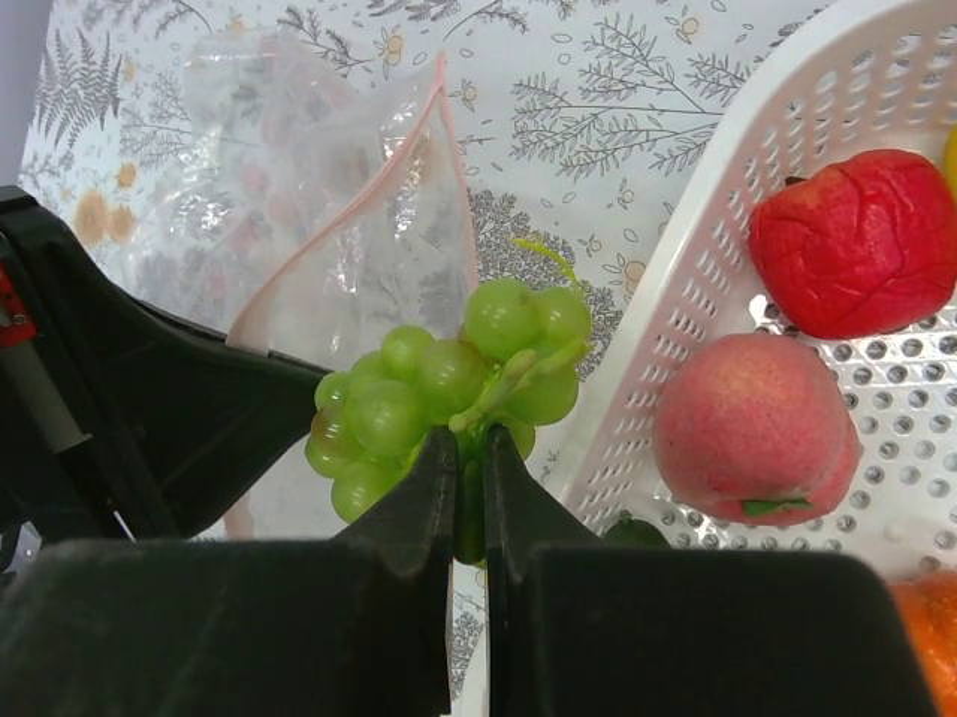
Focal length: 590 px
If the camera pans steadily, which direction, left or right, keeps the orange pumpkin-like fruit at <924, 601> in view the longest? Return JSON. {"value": "right"}
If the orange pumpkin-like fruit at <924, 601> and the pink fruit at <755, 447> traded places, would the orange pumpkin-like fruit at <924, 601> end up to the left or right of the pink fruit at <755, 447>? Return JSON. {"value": "left"}
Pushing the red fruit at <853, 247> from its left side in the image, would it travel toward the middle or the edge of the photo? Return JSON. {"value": "the edge"}
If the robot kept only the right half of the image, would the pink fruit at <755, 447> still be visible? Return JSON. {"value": "yes"}
